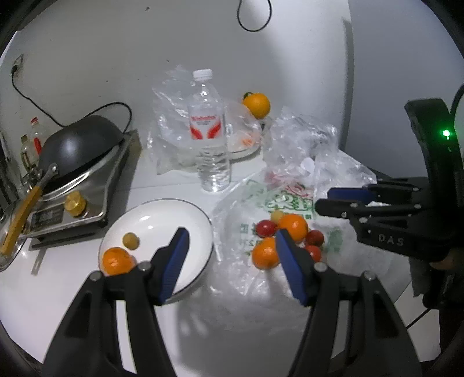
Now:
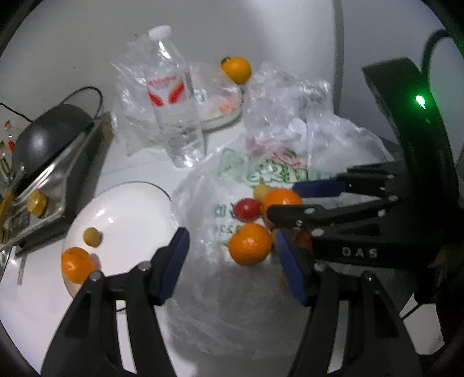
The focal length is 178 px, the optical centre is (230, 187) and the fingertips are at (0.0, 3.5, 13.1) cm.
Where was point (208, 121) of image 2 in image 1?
[234, 152]
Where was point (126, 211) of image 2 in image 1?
[164, 223]
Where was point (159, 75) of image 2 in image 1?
[201, 113]
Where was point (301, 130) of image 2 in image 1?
[310, 168]
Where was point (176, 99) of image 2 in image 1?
[214, 135]
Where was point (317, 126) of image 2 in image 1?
[323, 164]
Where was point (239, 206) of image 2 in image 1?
[260, 225]
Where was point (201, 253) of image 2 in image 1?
[232, 257]
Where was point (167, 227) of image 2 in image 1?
[206, 238]
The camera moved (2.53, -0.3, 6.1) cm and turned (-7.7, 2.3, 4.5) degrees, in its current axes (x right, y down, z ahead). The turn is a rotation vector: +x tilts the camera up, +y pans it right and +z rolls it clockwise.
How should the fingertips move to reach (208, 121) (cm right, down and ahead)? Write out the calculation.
In image 1: (234, 152)
Lens distortion: small
Without the rotation = (234, 152) rotated by (7.7, -2.3, -4.5) degrees = (223, 126)
Parallax in x = 223 - 208 = 15 px
Pixels from centre = 223 - 230 = -7 px
Depth = (focal length * move right - pixels from centre * move ahead) / parallax = (178 * 2.53 - (-7) * 6.1) / 15 = (450.34 - (-42.7)) / 15 = 493.04 / 15 = 32.9 cm
Right of the camera ≈ -4.2 cm
Down from the camera ≈ -12.9 cm
Offset = (right, down, depth) - fingertips = (-4.2, -12.9, 32.9) - (0.0, 3.5, 13.1) = (-4.2, -16.4, 19.8) cm
Between the fingers? no
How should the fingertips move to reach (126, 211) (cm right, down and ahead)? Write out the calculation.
In image 1: (164, 223)
Lens distortion: too large to triangulate
Estimated depth ≈ 21.4 cm
Right of the camera ≈ -14.3 cm
Down from the camera ≈ 3.3 cm
Offset = (right, down, depth) - fingertips = (-14.3, 3.3, 21.4) - (0.0, 3.5, 13.1) = (-14.3, -0.2, 8.3) cm
Between the fingers? no
